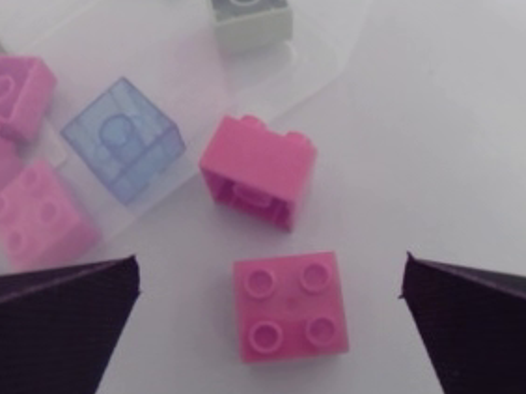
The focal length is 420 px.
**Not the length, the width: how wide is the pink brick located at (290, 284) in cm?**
3.1 cm.

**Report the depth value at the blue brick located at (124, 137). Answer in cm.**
14.0 cm.

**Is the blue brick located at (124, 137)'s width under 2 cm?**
No.

